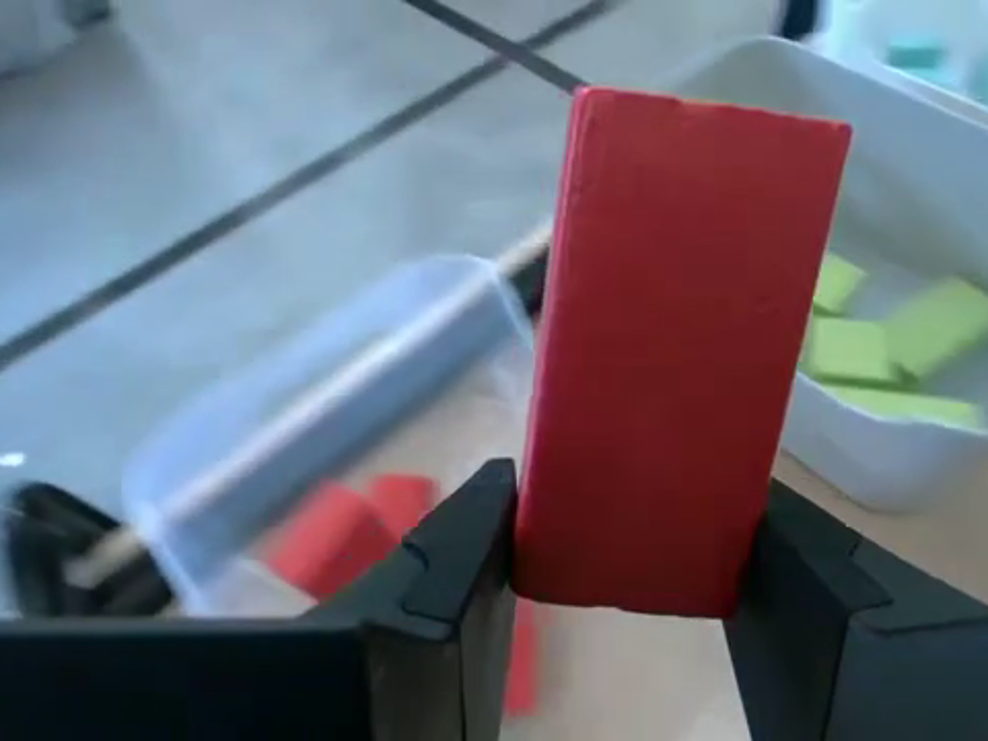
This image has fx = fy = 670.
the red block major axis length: 6.0 centimetres
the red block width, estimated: 2.9 centimetres
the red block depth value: 7.5 centimetres
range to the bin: 26.4 centimetres
